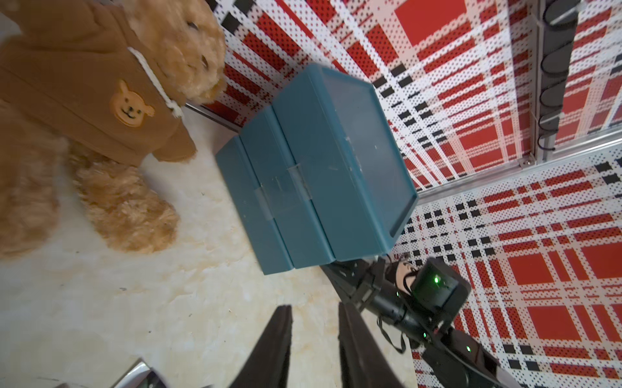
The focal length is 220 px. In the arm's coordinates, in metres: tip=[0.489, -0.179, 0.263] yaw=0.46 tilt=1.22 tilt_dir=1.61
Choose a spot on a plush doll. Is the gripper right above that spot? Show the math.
Plush doll: at (102, 69)
Going straight down, the gripper lands at: (146, 328)
Offset right in the image ~ -0.125 m
Offset up in the image ~ 0.180 m
Image right, in the arm's axes = (cos(yaw), sin(yaw)) = (cos(0.46), sin(0.46)) = (0.896, 0.444)
Image up, in the arm's axes = (-sin(yaw), cos(yaw)) = (-0.444, 0.896)
Move = offset right * image right + offset up * image up = -0.125 * (0.896, 0.444) + 0.180 * (-0.444, 0.896) = (-0.192, 0.106) m
Goal = tip + move = (0.489, -0.179) + (-0.192, 0.106) = (0.297, -0.073) m
Length of the move = sqrt((-0.192)**2 + 0.106**2) = 0.219 m
Lined up (within 0.02 m)? 0.219 >= 0.02, so no
